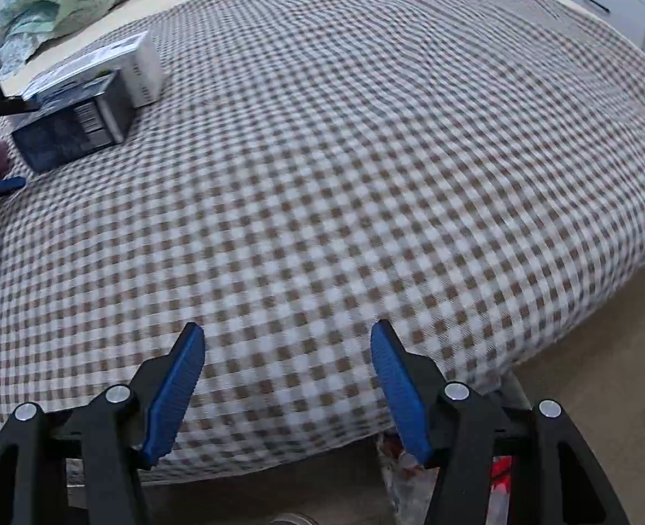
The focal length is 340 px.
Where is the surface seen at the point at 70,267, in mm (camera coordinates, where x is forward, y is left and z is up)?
(180, 168, -6)

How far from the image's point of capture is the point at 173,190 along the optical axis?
20.4 centimetres

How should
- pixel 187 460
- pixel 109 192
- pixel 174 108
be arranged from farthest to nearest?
pixel 174 108 → pixel 109 192 → pixel 187 460

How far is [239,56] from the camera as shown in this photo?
0.981ft

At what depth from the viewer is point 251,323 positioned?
0.519ft

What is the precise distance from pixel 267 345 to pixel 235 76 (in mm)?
253

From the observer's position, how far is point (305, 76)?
26.0cm

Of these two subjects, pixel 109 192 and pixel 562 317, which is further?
pixel 109 192

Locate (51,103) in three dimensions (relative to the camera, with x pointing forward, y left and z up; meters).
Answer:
(0.213, 0.252, 0.147)

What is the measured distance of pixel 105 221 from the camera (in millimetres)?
196

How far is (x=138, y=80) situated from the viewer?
254 millimetres

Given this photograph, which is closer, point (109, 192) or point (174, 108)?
point (109, 192)

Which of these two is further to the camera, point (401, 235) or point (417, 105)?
point (417, 105)

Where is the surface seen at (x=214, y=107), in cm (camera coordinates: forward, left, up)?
(25.2, 8.9, 13.0)

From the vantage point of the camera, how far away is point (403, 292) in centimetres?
16.0

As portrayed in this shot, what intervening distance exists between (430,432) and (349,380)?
0.082 meters

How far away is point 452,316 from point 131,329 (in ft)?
0.543

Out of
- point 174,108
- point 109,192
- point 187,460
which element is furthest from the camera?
point 174,108

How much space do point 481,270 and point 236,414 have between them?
14.1 centimetres

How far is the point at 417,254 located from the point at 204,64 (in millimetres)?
301

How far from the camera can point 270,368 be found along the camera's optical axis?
0.150 m

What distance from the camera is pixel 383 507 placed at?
452 millimetres

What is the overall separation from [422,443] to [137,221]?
20.1 centimetres
